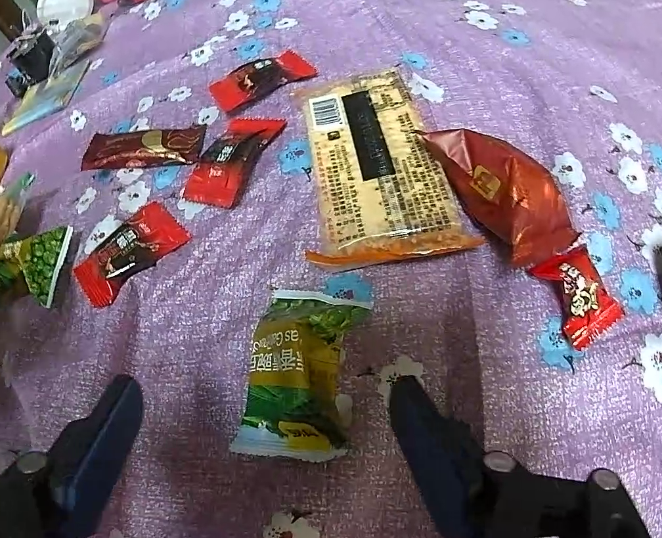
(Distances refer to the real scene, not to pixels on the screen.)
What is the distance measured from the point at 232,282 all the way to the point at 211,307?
15mm

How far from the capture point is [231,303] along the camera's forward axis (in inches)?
6.98

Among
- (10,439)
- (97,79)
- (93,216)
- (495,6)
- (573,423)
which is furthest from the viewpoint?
(97,79)

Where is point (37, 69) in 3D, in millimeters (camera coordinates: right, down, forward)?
(-334, -242, 341)

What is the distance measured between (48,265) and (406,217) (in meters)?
0.20

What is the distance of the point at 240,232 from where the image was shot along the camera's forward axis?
194 millimetres

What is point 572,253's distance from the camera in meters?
0.14

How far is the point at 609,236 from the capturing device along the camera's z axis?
15.3 centimetres

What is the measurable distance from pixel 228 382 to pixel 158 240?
0.276 ft

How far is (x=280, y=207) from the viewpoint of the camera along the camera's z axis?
195mm

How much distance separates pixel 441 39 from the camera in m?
0.23

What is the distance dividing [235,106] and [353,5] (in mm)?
132

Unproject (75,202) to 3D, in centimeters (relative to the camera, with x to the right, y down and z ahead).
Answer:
(-17.5, -4.7, 23.7)

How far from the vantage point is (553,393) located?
132mm

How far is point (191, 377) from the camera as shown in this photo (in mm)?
164

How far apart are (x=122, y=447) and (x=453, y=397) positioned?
0.368ft

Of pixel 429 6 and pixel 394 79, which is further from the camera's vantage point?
pixel 429 6

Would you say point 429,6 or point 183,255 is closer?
point 183,255

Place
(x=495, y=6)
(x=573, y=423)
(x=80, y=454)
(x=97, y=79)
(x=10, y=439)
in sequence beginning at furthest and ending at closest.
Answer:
(x=97, y=79) → (x=495, y=6) → (x=10, y=439) → (x=573, y=423) → (x=80, y=454)

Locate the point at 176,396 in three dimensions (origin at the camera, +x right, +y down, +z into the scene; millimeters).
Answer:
(-66, 56, 161)

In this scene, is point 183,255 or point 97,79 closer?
point 183,255

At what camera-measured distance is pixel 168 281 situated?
0.617ft

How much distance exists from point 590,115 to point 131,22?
1.513 feet
